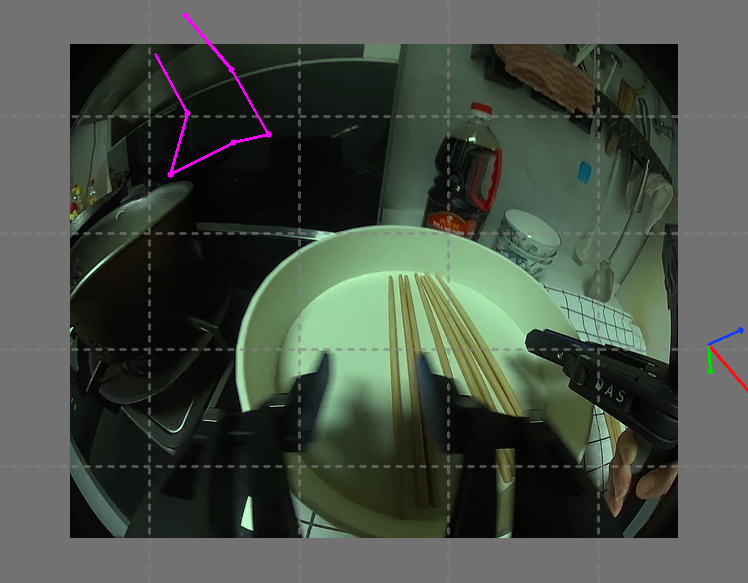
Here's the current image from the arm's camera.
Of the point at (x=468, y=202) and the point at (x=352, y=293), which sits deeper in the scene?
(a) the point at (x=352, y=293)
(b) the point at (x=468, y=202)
b

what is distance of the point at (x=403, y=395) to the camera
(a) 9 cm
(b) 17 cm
b

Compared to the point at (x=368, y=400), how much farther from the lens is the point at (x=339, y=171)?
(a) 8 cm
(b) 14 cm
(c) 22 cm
b

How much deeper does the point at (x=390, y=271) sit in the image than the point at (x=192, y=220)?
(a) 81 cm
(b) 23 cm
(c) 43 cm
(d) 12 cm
d

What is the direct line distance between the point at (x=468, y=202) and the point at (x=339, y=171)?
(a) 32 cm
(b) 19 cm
b

